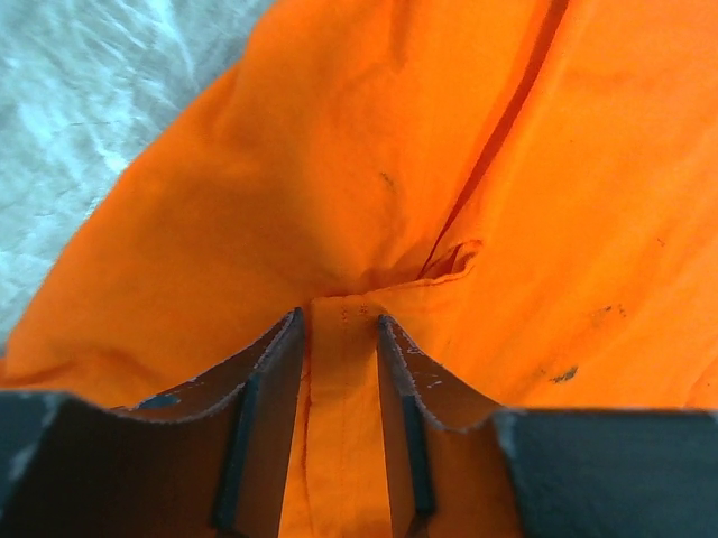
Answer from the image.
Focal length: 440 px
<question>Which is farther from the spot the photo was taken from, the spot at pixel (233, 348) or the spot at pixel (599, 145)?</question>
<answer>The spot at pixel (599, 145).</answer>
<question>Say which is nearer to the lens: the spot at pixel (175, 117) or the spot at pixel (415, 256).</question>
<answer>The spot at pixel (175, 117).</answer>
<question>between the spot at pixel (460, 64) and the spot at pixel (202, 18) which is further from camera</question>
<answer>The spot at pixel (460, 64).</answer>
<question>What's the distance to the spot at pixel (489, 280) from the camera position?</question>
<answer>0.179m.</answer>
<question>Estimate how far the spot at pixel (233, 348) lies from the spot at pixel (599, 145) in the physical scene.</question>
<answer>0.165m.</answer>
